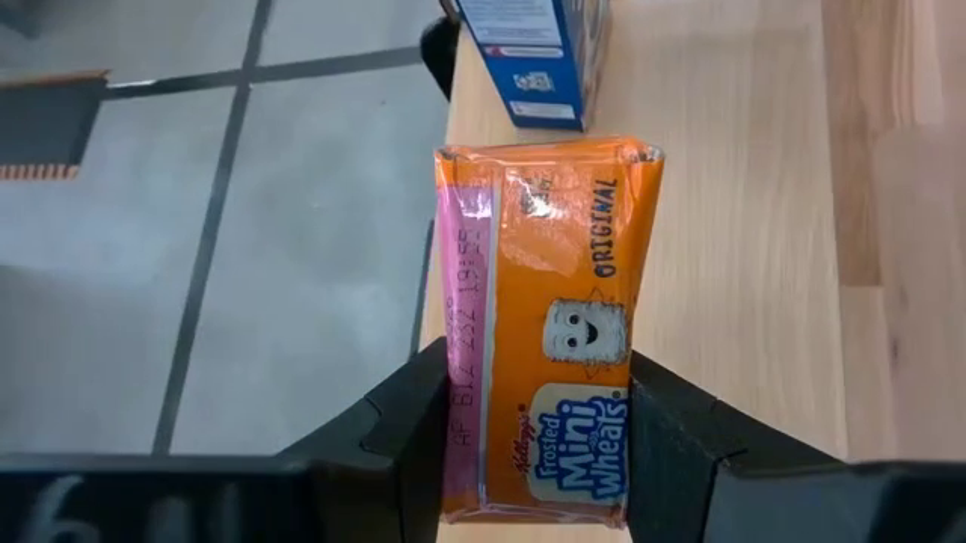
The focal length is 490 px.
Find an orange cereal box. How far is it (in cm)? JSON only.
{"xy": [545, 219], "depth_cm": 8.5}
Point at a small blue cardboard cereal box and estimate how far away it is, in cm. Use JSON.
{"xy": [541, 36], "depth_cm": 19.5}
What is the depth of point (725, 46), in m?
0.251
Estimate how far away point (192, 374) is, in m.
1.585
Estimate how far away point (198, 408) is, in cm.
154.6
